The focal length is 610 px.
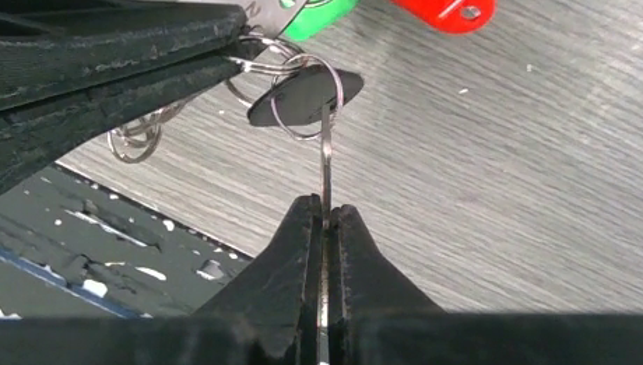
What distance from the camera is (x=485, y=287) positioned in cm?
24.4

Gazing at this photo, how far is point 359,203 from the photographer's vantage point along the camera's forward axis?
24.1 cm

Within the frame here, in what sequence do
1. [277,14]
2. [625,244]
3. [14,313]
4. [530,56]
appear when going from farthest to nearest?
[14,313] > [625,244] > [530,56] > [277,14]

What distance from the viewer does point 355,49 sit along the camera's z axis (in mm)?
213

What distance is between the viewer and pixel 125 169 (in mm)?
260

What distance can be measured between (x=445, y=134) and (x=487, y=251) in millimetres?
51

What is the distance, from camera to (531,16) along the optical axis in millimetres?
194

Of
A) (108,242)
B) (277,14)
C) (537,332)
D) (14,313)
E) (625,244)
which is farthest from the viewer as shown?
(14,313)

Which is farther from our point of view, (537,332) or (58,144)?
(58,144)

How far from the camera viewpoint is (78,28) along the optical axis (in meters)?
0.119

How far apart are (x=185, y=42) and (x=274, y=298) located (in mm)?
62

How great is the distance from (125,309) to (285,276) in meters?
0.221

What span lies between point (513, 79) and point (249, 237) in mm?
126

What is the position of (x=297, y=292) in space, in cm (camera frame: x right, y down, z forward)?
(-0.3, 1.6, 8.9)

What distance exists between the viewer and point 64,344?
34 millimetres

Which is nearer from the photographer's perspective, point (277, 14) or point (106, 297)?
point (277, 14)

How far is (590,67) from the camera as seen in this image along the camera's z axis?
0.647ft

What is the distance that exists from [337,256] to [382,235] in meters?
0.141

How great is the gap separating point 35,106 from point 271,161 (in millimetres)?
133

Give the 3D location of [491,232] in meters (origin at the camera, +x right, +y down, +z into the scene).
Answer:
(0.066, 0.019, 0.233)

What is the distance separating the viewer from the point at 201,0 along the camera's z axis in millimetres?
144

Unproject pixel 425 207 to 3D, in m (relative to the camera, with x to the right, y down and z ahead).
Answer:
(0.041, 0.009, 0.235)

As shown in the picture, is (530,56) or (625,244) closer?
(530,56)
